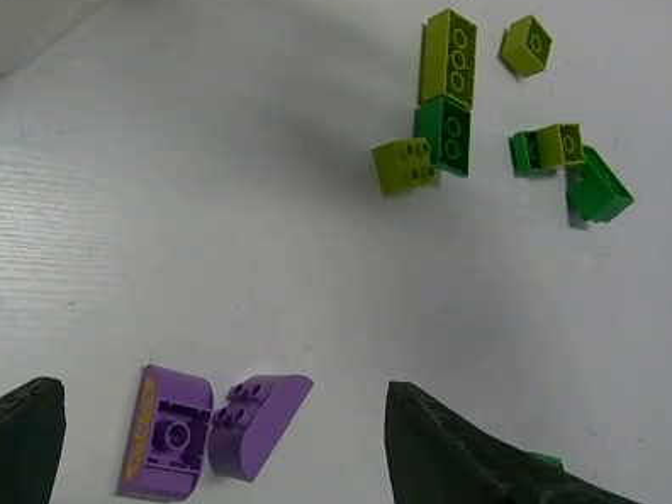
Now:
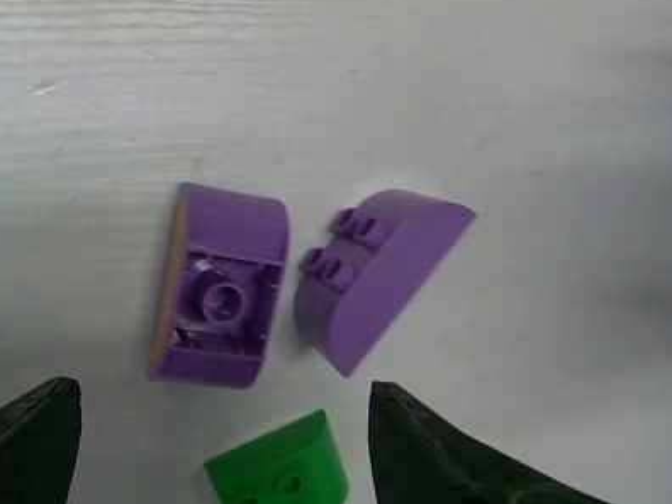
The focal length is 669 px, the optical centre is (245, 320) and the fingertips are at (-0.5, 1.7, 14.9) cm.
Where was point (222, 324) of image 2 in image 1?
[177, 448]
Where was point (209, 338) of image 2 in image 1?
[167, 459]
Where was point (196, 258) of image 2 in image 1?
[162, 407]
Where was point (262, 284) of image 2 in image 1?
[199, 423]
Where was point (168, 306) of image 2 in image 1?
[142, 439]
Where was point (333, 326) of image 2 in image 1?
[242, 449]
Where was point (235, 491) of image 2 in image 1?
out of view
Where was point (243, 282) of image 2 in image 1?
[188, 422]
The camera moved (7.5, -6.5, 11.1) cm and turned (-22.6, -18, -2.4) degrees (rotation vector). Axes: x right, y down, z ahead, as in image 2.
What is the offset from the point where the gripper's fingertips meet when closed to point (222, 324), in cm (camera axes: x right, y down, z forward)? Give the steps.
In image 1: (177, 448)
Lens distortion: small
With the camera's turn undone = (177, 448) rotated by (22.6, 18, 2.4) degrees = (393, 180)
Disparity in x = 393 - 222 = 171 px
Pixels from centre = 393 - 245 = 148 px
Depth = (focal length * move right - pixels from centre * move ahead) / disparity = (669 * 7.5 - 148 * 11.1) / 171 = (5017.5 - 1642.8) / 171 = 3374.7 / 171 = 19.7 cm
Right of the camera = (x - centre x) * depth / focal length = (222 - 245) * 19.7 / 669 = -0.7 cm
Down from the camera = (y - centre y) * depth / focal length = (324 - 320) * 19.7 / 669 = 0.1 cm
Offset = (right, down, depth) - fingertips = (-0.7, 0.1, 19.7) - (-0.5, 1.7, 14.9) = (-0.2, -1.6, 4.8) cm
Is that point where the fingertips would close? no
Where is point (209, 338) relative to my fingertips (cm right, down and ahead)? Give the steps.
In image 1: (167, 459)
Lens distortion: small
With the camera's turn undone = (167, 459) rotated by (22.6, 18, 2.4) degrees = (382, 191)
Disparity in x = 382 - 209 = 173 px
Pixels from centre = 382 - 245 = 137 px
Depth = (focal length * move right - pixels from centre * move ahead) / disparity = (669 * 7.5 - 137 * 11.1) / 173 = (5017.5 - 1520.7) / 173 = 3496.8 / 173 = 20.2 cm
Right of the camera = (x - centre x) * depth / focal length = (209 - 245) * 20.2 / 669 = -1.1 cm
Down from the camera = (y - centre y) * depth / focal length = (338 - 320) * 20.2 / 669 = 0.5 cm
Offset = (right, down, depth) - fingertips = (-1.1, 0.5, 20.2) - (-0.5, 1.7, 14.9) = (-0.6, -1.2, 5.3) cm
Is that point where the fingertips would close? no
